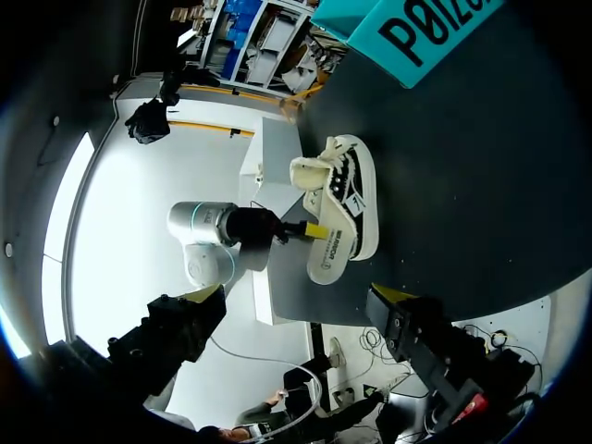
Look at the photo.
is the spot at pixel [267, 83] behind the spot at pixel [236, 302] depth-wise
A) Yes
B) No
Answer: A
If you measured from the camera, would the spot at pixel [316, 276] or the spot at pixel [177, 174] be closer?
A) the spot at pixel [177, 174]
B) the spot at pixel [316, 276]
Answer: B
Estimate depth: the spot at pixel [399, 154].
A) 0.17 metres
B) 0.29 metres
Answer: B
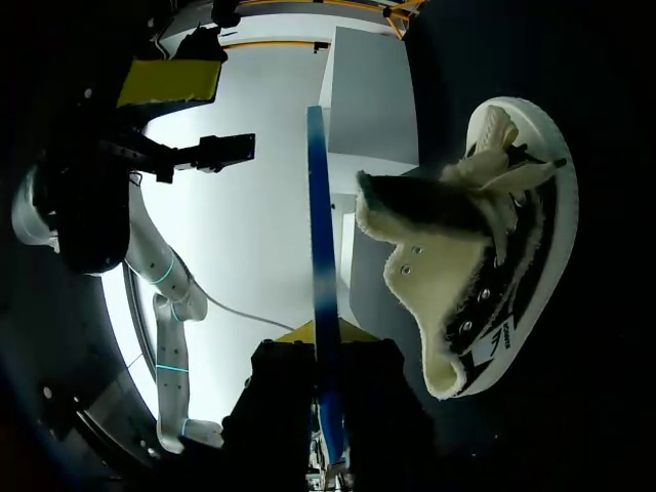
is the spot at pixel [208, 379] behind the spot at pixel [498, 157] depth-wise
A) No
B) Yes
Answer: B
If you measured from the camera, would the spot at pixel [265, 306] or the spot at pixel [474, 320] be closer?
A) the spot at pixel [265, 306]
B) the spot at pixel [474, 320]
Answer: B
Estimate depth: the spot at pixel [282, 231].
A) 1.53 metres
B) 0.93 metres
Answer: A
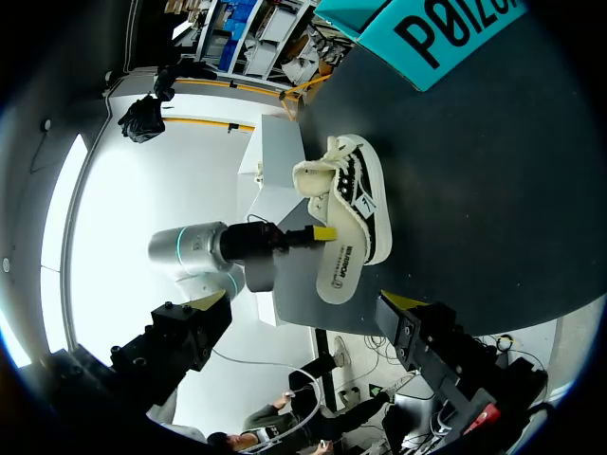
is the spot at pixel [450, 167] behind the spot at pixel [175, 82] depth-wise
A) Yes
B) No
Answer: B
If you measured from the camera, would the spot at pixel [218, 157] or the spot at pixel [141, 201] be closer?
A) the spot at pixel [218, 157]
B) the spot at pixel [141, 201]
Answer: B
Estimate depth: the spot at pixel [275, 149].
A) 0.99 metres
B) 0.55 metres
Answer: B
